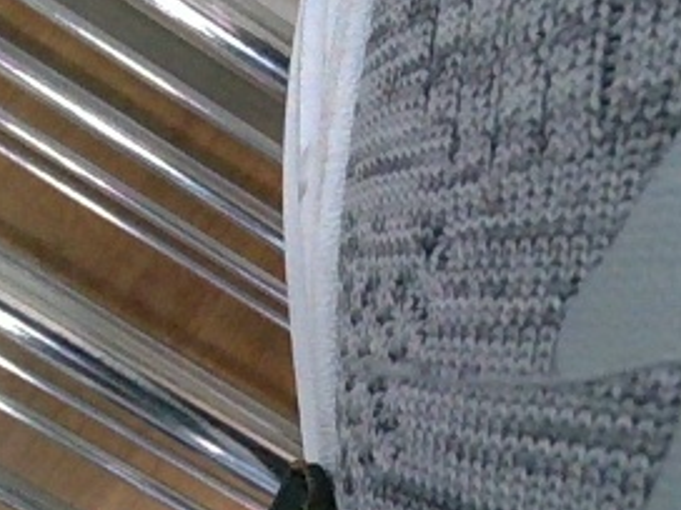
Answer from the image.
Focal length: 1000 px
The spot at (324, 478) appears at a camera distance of 9.4 cm.
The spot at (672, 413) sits 6.3 cm from the camera.
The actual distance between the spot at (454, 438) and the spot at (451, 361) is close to 0.6 cm.
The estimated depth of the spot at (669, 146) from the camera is 6.6 cm.
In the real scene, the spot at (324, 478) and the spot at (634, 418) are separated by 3.8 cm, point to point.
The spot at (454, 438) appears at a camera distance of 7.5 cm.
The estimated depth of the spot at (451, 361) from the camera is 7.7 cm.
